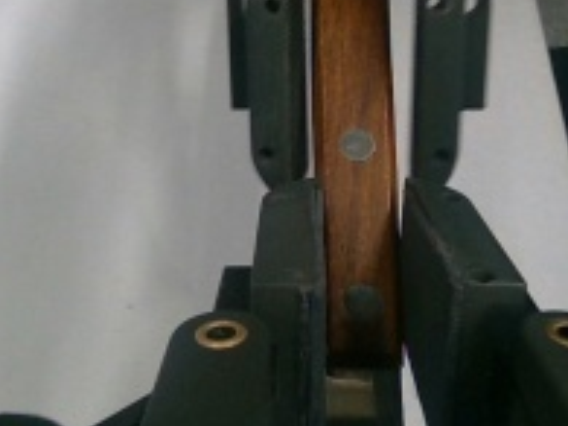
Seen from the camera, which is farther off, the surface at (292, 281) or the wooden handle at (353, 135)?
wooden handle at (353, 135)
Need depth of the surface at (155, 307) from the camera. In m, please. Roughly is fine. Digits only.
0.17
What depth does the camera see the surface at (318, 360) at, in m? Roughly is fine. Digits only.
0.07
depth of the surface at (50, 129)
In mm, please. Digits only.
191
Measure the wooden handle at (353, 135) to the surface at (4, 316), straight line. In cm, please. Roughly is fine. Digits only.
12
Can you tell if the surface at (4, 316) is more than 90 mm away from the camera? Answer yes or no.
Yes.
